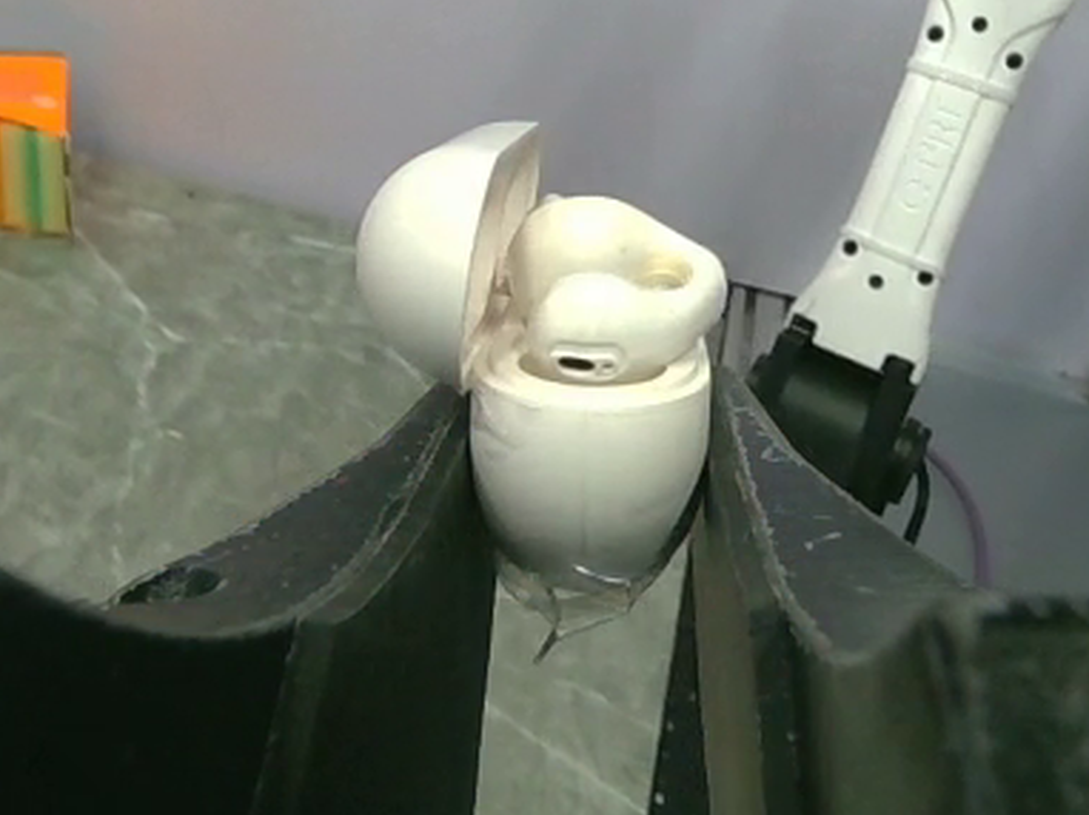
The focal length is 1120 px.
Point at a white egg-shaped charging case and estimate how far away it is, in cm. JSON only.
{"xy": [568, 309], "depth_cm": 11.0}
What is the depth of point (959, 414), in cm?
76.4
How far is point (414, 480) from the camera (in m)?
0.100
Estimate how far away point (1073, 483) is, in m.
0.722
